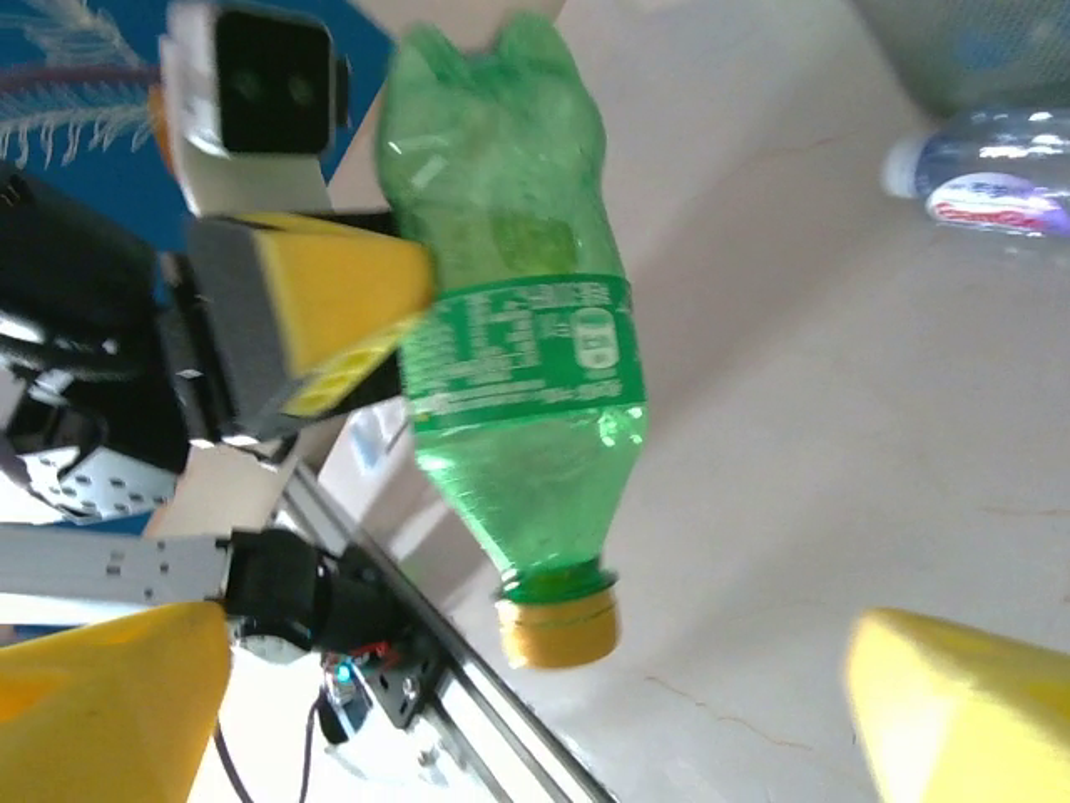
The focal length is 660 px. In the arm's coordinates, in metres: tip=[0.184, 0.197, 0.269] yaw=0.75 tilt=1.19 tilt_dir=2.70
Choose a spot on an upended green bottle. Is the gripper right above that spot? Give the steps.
Upended green bottle: pixel (525, 393)
Spot straight below the gripper: (992, 756)
Error right in the picture ≈ -0.020 m
Error up in the picture ≈ 0.059 m
Picture right, in the arm's axes = (cos(yaw), sin(yaw)) = (cos(0.75), sin(0.75)) = (0.732, 0.682)
Picture up, in the arm's axes = (-sin(yaw), cos(yaw)) = (-0.682, 0.732)
Move = error right * picture right + error up * picture up = -0.020 * (0.732, 0.682) + 0.059 * (-0.682, 0.732) = (-0.055, 0.030) m
Goal = tip + move = (0.184, 0.197) + (-0.055, 0.030) = (0.129, 0.227) m
Distance to move = sqrt((-0.055)^2 + 0.030^2) = 0.063 m
Lined up (within 0.02 m)? 0.063 >= 0.02, so no
